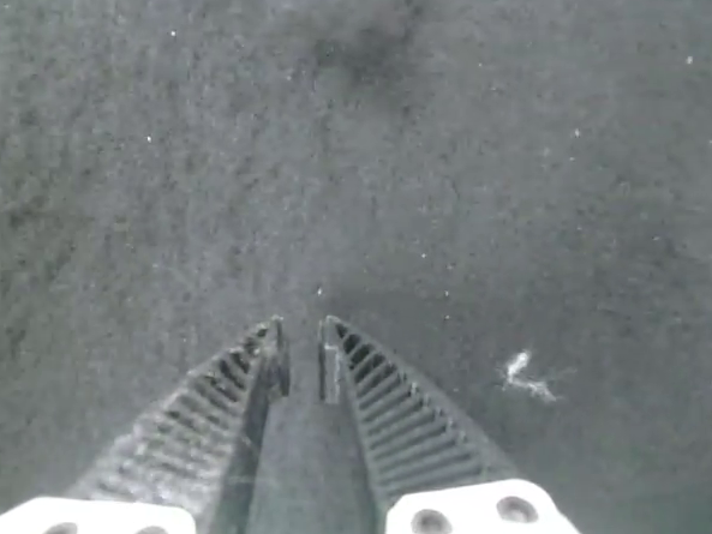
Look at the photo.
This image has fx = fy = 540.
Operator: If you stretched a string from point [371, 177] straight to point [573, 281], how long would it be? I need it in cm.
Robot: 5.7 centimeters.
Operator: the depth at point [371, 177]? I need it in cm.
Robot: 14.1 centimeters.
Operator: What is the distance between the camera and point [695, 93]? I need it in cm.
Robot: 13.9 centimeters.
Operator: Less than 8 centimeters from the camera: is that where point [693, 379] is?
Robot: Nope.
